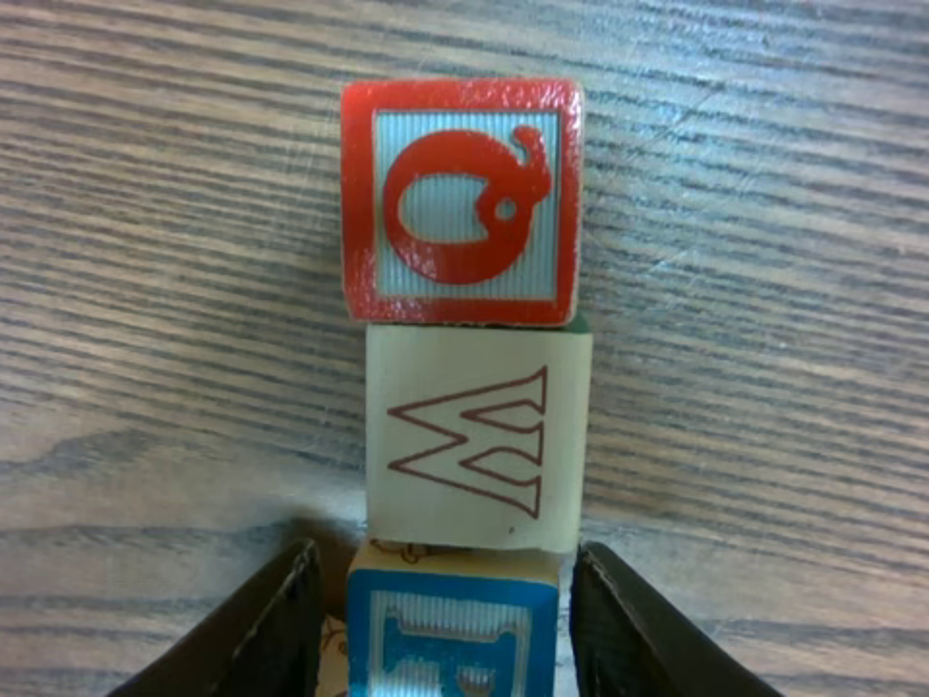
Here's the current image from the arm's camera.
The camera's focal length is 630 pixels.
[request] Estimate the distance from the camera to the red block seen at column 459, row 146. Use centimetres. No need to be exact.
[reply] 8 cm
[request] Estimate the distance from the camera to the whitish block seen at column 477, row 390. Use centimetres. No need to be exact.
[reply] 8 cm
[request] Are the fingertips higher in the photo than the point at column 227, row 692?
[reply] Yes
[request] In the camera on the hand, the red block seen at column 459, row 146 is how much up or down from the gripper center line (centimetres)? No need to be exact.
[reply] Up by 6 cm
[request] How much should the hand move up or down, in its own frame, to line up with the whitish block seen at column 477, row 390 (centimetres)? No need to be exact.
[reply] Up by 3 cm
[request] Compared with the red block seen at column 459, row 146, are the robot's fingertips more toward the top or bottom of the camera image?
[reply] Bottom
